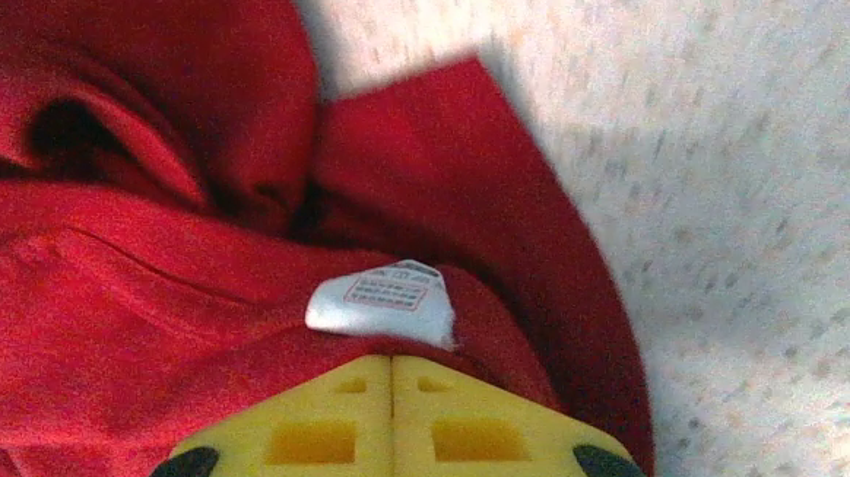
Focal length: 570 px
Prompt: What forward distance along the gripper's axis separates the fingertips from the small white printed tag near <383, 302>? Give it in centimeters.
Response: Something like 1.8 centimeters.

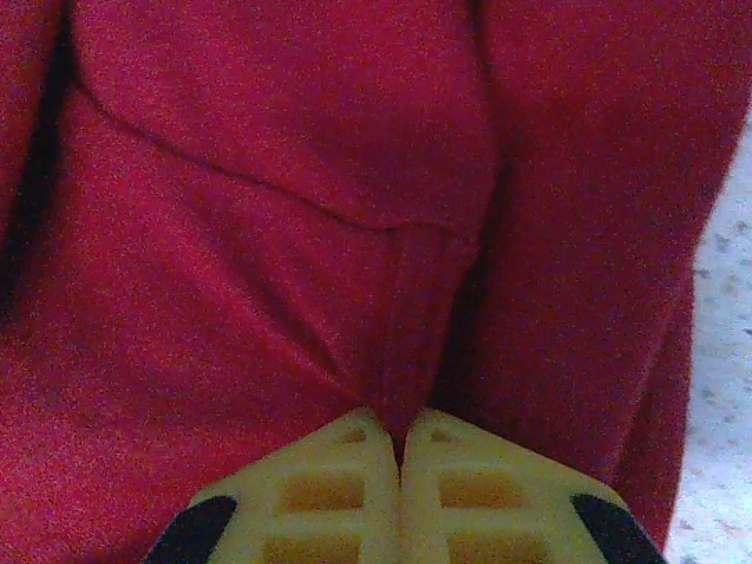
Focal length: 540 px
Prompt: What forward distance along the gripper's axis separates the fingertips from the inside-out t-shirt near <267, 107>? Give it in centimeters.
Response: Something like 3.8 centimeters.

